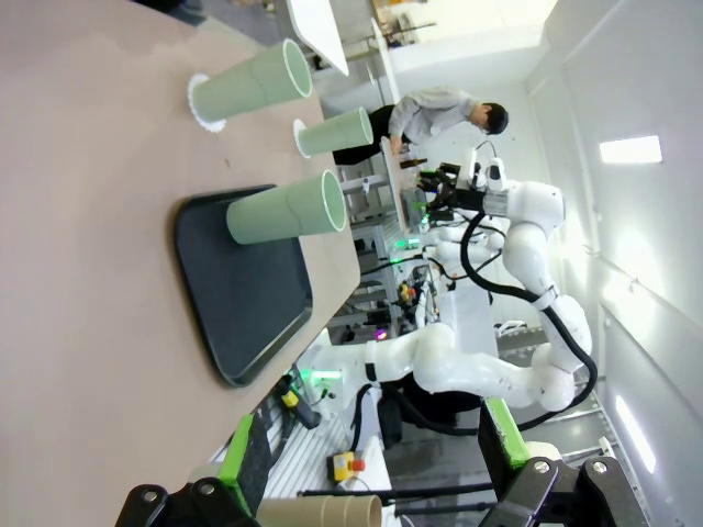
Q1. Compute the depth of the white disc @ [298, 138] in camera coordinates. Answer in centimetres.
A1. About 88.6 centimetres.

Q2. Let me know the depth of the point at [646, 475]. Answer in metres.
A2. About 2.549 metres.

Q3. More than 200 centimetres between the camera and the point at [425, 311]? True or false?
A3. True.

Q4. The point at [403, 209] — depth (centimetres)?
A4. About 236.9 centimetres.

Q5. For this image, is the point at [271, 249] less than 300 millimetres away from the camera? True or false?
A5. False.

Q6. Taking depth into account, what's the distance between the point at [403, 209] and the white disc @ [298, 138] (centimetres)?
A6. About 154.7 centimetres.

